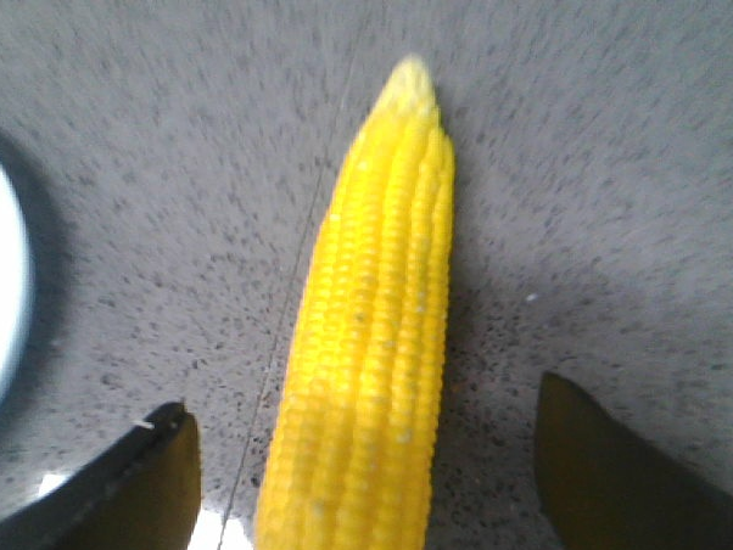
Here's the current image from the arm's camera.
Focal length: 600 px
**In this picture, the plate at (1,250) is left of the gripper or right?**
left

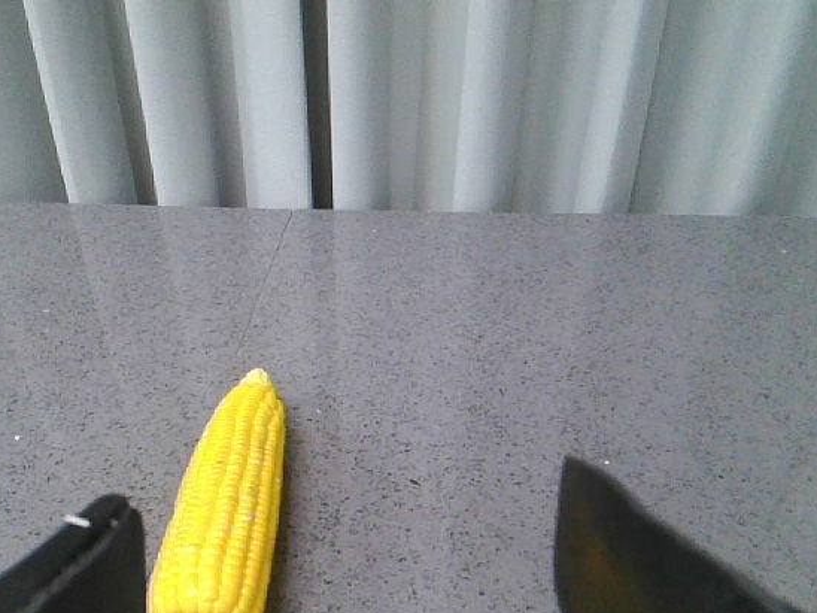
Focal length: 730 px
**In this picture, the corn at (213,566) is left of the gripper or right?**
left

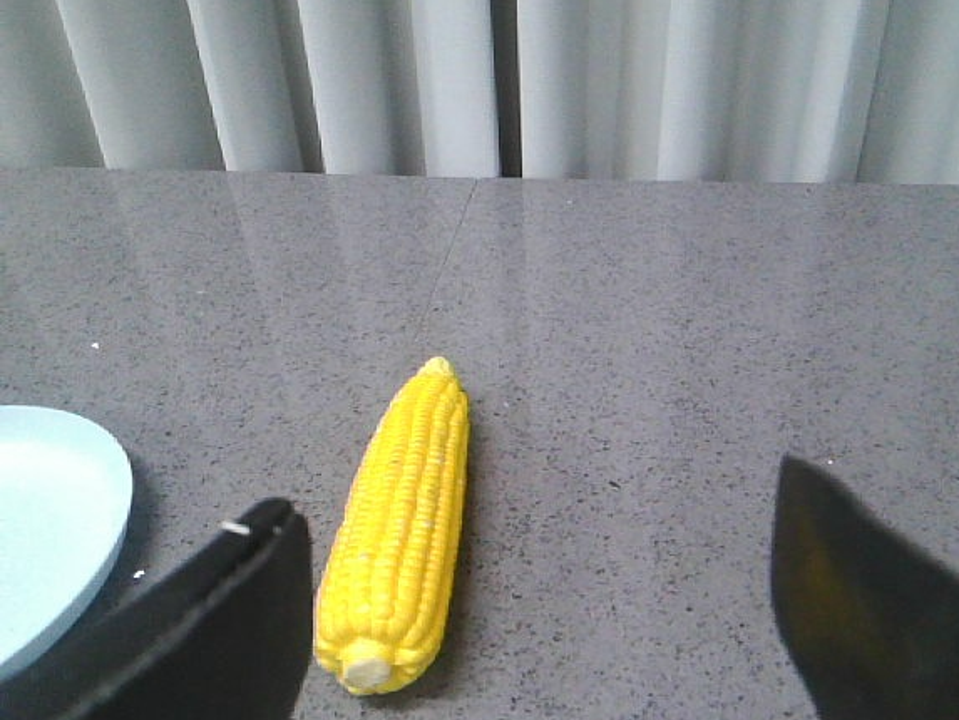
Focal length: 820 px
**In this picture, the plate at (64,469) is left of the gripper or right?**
left

